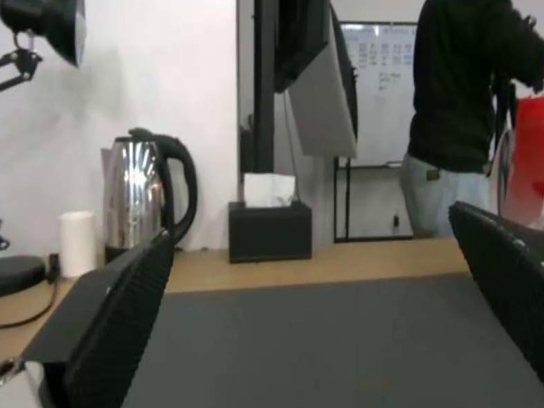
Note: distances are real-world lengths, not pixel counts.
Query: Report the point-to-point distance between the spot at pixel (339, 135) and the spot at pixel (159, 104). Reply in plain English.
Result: About 134 cm, straight-line.
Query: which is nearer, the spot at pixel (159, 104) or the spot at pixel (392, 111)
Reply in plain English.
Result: Going with the spot at pixel (159, 104).
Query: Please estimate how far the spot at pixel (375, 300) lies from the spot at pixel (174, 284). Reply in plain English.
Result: Straight line: 40 cm.
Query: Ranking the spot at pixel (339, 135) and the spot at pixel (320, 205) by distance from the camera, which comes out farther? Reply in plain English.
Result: The spot at pixel (320, 205) is the more distant one.
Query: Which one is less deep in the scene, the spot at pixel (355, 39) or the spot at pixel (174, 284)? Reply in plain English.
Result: The spot at pixel (174, 284), it seems.
